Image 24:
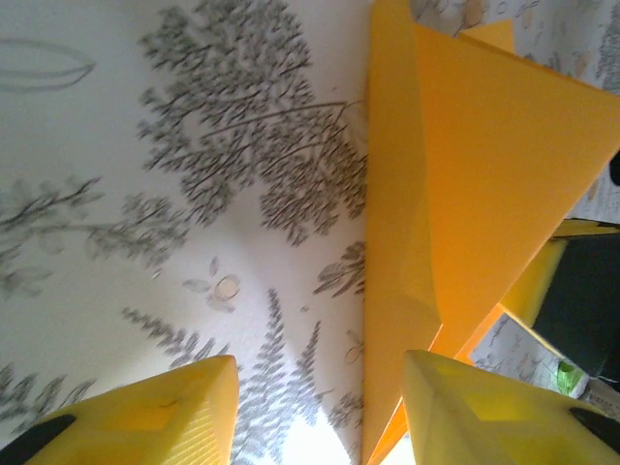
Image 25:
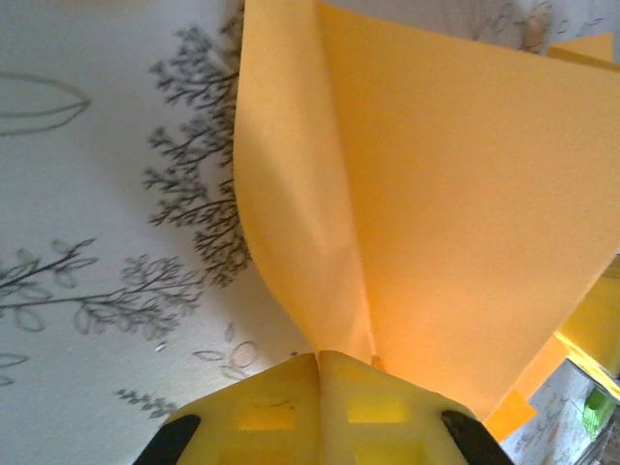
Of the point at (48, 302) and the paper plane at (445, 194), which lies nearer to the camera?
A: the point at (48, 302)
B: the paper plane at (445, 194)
A
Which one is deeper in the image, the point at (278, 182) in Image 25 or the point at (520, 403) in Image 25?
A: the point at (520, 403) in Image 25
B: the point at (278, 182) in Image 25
A
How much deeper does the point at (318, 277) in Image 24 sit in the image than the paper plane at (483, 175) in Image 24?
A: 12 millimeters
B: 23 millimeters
B
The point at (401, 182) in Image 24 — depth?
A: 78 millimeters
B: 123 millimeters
B
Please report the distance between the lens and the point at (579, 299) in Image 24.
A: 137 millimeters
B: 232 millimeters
A
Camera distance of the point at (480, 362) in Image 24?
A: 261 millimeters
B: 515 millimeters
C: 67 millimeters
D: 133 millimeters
A
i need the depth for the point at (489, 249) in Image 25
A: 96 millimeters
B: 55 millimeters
A
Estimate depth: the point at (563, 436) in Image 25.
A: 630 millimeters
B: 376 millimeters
B
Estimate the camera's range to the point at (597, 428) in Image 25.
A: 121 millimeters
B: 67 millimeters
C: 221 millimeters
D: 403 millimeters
D
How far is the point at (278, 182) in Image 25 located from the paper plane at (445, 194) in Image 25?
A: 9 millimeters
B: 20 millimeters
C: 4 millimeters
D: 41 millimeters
D
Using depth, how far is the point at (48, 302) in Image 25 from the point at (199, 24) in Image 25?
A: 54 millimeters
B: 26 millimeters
A
